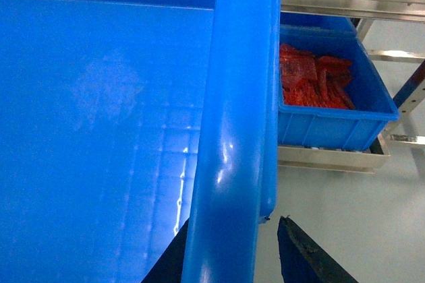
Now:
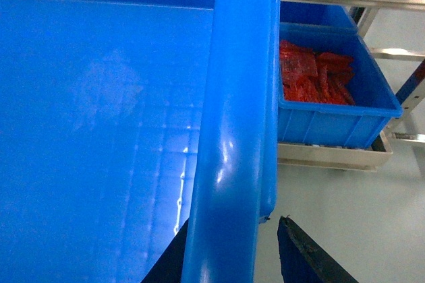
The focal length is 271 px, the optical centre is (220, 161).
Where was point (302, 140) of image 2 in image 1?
[301, 143]
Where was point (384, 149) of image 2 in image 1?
[382, 152]
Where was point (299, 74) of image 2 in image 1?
[298, 77]
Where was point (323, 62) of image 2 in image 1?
[322, 65]
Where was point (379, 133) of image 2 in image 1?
[377, 136]
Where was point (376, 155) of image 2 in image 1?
[374, 157]
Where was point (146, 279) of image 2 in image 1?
on the gripper
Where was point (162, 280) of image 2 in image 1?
on the gripper
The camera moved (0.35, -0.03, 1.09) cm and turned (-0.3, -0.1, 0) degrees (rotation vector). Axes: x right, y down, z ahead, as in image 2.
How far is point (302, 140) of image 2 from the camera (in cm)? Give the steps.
In image 1: (301, 143)
Lens distortion: small
Corrected for the turn = (301, 143) rotated by (0.3, 0.1, 0) degrees = (302, 142)
Shift in y = 142 - 140 = 2 px, too small to triangulate
Depth ≈ 89.9 cm
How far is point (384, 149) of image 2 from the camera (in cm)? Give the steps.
In image 1: (382, 152)
Lens distortion: small
Corrected for the turn = (382, 152) rotated by (0.3, 0.1, 0) degrees = (383, 151)
Shift in y = 151 - 149 = 2 px, too small to triangulate
Depth ≈ 91.6 cm
